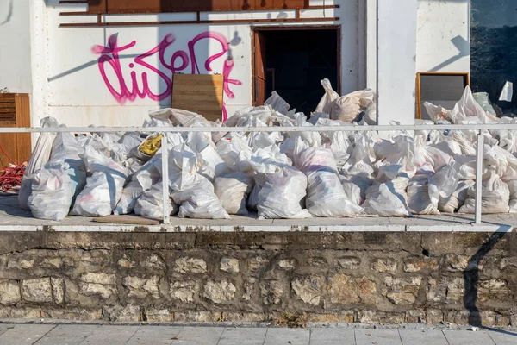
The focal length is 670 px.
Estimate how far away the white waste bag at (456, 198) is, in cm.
526.6
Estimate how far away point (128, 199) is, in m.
5.438
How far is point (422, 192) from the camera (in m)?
5.316
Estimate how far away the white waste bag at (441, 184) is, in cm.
519.1
